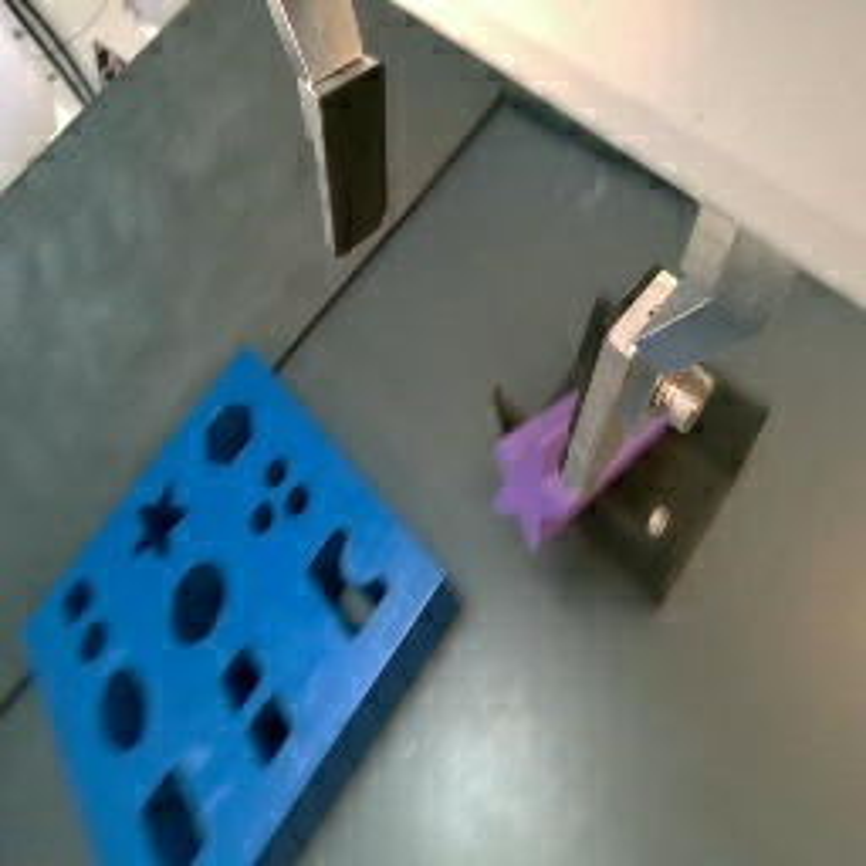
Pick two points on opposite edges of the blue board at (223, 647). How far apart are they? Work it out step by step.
True size ≈ 23.7 cm
Opposite edges: (93, 543), (360, 756)
Apparent size = sqrt((360 - 93)^2 + (756 - 543)^2) = 342 px
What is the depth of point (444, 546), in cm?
37.2
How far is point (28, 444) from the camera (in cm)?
41.3
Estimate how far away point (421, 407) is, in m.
0.420
